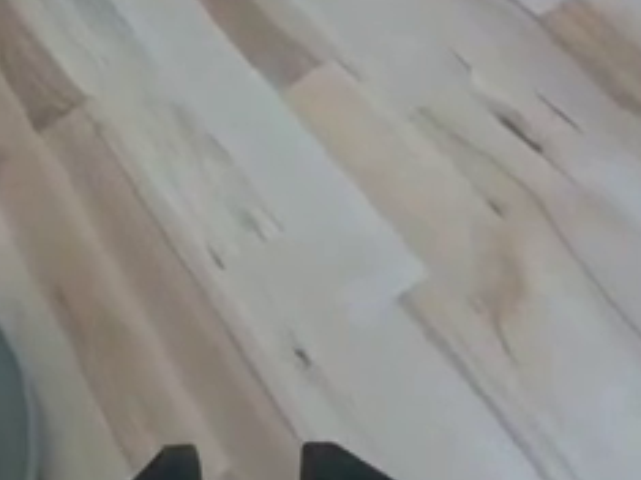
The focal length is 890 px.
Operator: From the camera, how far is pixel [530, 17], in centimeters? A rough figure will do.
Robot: About 51 centimeters
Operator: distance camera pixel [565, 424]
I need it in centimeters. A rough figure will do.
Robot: About 39 centimeters
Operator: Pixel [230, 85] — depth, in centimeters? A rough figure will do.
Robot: About 53 centimeters
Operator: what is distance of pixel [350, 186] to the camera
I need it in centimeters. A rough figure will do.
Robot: About 48 centimeters
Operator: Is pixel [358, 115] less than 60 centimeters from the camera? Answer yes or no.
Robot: Yes
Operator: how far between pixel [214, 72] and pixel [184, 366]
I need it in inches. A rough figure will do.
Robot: About 8 inches
